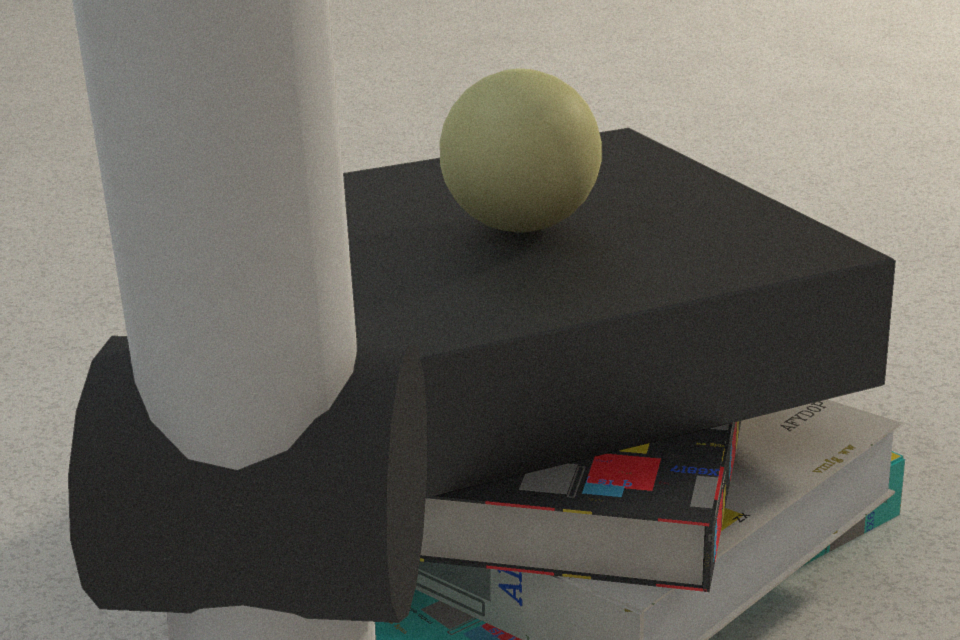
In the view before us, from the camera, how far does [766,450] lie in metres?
0.586

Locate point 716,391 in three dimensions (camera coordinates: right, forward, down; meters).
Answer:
(0.077, 0.544, 0.023)

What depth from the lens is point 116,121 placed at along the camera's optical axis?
1.089 feet

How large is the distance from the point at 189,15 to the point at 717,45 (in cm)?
108.3

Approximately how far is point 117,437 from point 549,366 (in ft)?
0.569

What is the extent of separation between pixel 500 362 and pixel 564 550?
2.43 inches

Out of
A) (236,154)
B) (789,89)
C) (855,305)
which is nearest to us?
(236,154)

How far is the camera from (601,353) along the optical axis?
0.518 meters

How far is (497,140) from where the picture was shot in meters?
0.554

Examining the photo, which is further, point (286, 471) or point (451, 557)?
point (451, 557)

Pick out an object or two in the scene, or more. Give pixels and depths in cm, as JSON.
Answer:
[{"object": "ball", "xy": [520, 150], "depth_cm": 55.3}]

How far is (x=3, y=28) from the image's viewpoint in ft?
4.761

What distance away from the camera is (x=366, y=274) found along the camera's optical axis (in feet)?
1.813

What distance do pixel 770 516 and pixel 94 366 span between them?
0.819 feet

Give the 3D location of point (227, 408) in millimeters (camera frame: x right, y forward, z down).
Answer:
(-55, 359, 19)

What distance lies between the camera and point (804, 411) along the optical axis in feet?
2.013

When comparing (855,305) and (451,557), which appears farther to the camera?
(855,305)

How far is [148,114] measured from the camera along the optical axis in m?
0.326
